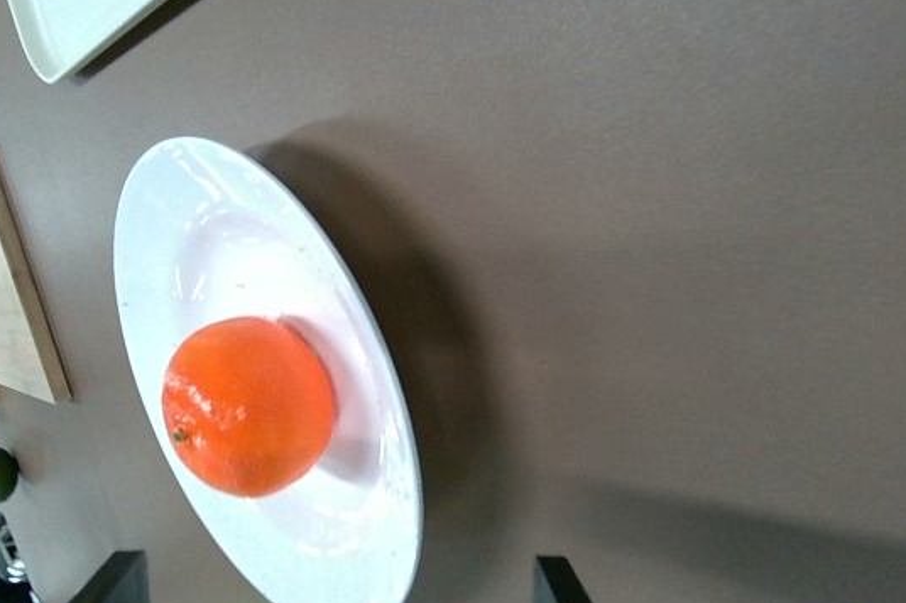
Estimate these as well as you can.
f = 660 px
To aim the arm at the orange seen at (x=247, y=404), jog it 0.043 meters left and 0.022 meters up.
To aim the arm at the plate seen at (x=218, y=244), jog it 0.065 meters left and 0.084 meters up.
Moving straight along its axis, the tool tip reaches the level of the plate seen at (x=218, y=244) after 0.143 meters.
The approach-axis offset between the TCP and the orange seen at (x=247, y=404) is 0.090 meters.
